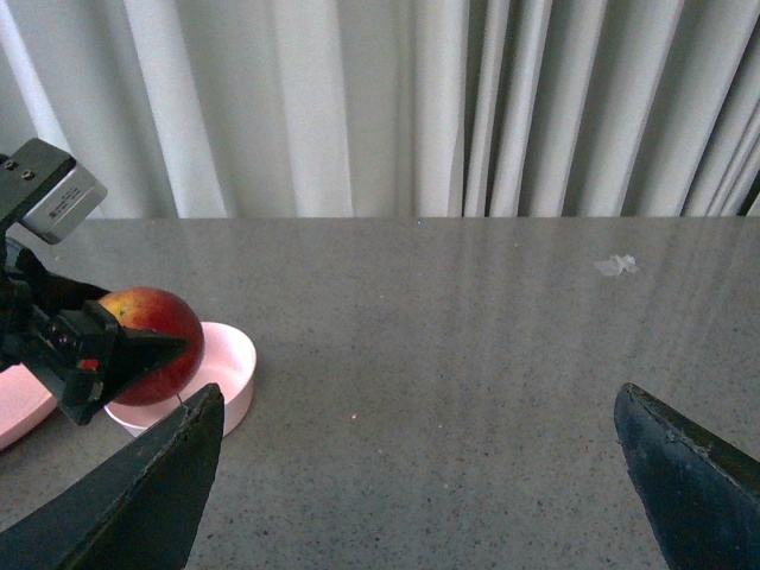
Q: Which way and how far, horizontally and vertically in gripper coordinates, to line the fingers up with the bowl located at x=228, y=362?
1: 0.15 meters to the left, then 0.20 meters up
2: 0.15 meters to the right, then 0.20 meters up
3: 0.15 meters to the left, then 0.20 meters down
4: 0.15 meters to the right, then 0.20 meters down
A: 3
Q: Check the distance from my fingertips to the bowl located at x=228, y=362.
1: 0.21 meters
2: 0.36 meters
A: 2
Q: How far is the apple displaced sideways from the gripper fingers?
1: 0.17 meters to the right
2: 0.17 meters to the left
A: 2
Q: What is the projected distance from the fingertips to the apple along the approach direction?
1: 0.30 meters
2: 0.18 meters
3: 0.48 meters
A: 2
